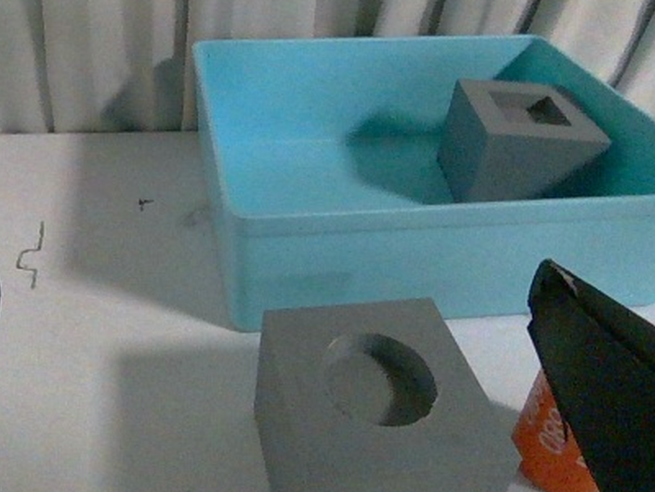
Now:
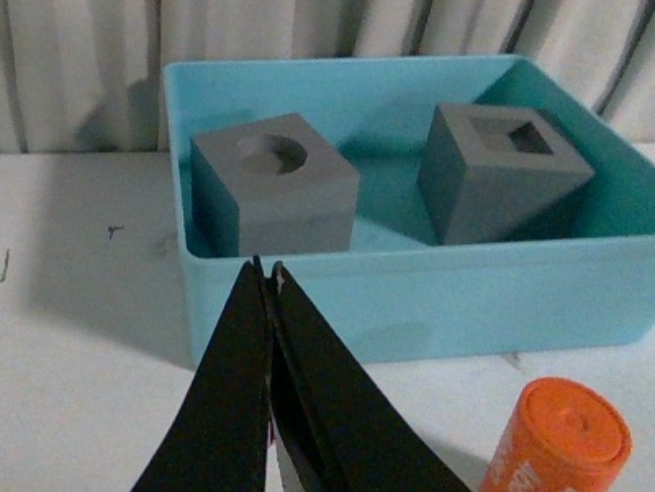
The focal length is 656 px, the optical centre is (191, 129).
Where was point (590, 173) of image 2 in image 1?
[607, 142]
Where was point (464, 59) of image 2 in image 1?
[483, 39]
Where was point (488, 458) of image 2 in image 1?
[520, 405]
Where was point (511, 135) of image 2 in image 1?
[530, 109]
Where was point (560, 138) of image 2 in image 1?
[577, 111]
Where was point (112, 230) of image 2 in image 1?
[142, 203]
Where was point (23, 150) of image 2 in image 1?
[50, 129]
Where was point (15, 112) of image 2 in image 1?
[43, 93]
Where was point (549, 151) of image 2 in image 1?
[567, 123]
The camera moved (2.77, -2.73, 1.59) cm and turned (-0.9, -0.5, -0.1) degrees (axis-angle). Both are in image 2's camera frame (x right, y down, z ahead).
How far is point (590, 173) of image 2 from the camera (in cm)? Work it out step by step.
In image 1: (607, 142)
Lens distortion: small
With the camera's turn undone = (607, 142) rotated by (0.9, 0.5, 0.1) degrees = (615, 132)
Disparity in y = 132 − 173 = -41 px
Pixels from centre = 132 − 129 = 3 px
Depth = (focal length × move down − pixels from centre × move ahead) / disparity = (656 × (-2.73) − 3 × 1.59) / (-41) = (-1790.88 − 4.77) / (-41) = -1795.65 / (-41) = 43.8 cm
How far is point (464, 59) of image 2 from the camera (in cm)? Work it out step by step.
In image 1: (483, 39)
Lens distortion: small
With the camera's turn undone = (483, 39) rotated by (0.9, 0.5, 0.1) degrees = (491, 29)
Disparity in y = 29 − 59 = -30 px
Pixels from centre = 29 − 129 = -100 px
Depth = (focal length × move down − pixels from centre × move ahead) / disparity = (656 × (-2.73) − (-100) × 1.59) / (-30) = (-1790.88 − (-159)) / (-30) = -1631.88 / (-30) = 54.4 cm
